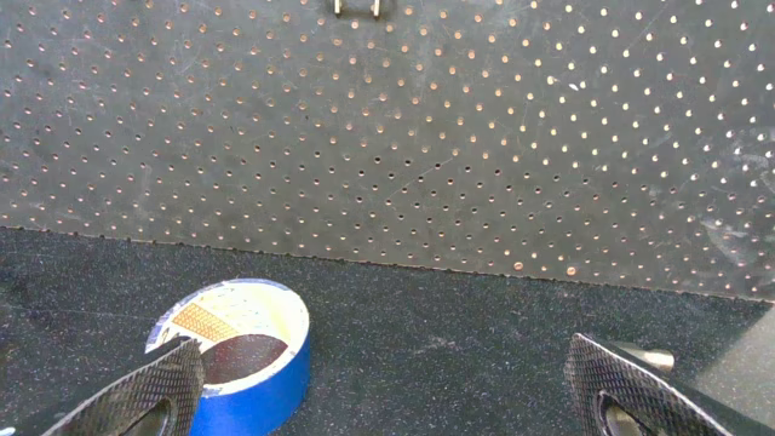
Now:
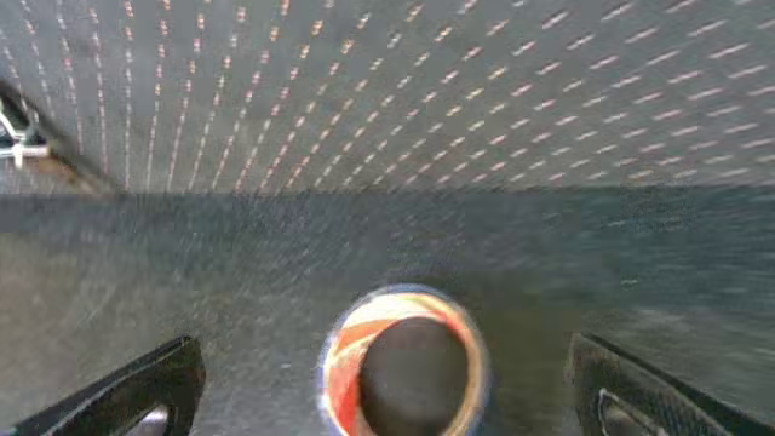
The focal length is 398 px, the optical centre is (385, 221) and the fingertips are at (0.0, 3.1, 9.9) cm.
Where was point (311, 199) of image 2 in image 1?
[183, 250]
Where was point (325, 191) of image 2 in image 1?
[197, 246]
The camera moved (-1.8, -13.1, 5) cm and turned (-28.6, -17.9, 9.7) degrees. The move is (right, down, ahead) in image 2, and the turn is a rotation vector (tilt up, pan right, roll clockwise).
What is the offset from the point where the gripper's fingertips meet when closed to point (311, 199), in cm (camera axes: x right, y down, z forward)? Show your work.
Match in image 1: (183, 250)
Lens distortion: small
With the camera's turn undone = (183, 250) rotated by (28.6, 17.9, -9.7) degrees = (305, 71)
Shift in y = 71 - 199 = -128 px
Pixels from centre = 71 - 221 = -150 px
Depth = (focal length × move down - pixels from centre × move ahead) / shift = (398 × (-13.1) - (-150) × 5) / (-128) = (-5213.8 - (-750)) / (-128) = -4463.8 / (-128) = 34.9 cm
Right of the camera = (x - centre x) × depth / focal length = (311 - 385) × 34.9 / 398 = -6.5 cm
Down from the camera = (y - centre y) × depth / focal length = (199 - 221) × 34.9 / 398 = -1.9 cm
From the fingertips = (right, down, depth) - fingertips = (-6.5, -1.9, 34.9) - (0.0, 3.1, 9.9) = (-6.5, -5.0, 25.0) cm
Would the fingertips close on that exact spot? no
